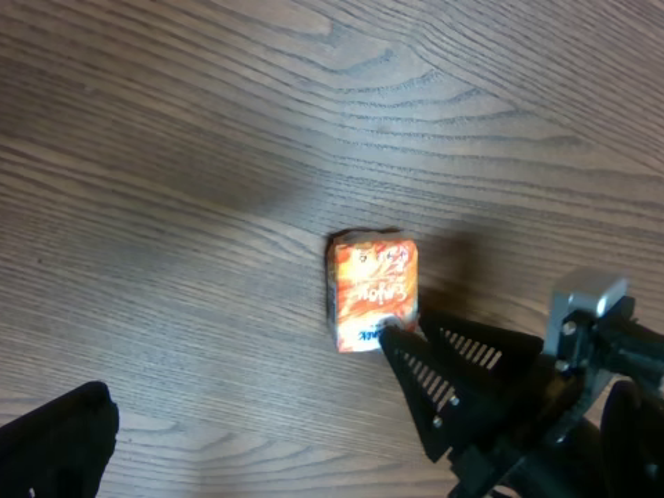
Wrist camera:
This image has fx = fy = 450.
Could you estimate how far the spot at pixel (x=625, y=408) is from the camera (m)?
0.086 meters

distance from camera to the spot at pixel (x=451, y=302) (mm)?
327 millimeters

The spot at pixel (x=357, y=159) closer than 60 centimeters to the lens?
Yep

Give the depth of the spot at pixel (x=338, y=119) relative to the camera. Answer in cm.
27.3 centimeters

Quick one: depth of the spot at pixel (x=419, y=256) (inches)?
12.2 inches

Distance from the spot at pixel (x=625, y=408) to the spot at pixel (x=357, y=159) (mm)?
219 millimeters

